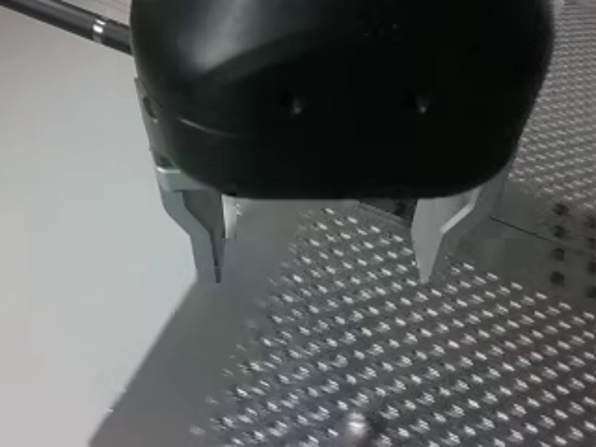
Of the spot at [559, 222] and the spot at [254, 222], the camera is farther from the spot at [559, 222].
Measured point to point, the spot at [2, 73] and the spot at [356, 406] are 44.5 centimeters apart.
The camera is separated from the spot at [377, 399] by 35.7 centimeters.
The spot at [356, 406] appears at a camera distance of 35.1 centimeters.
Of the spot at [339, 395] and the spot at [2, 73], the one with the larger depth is the spot at [2, 73].
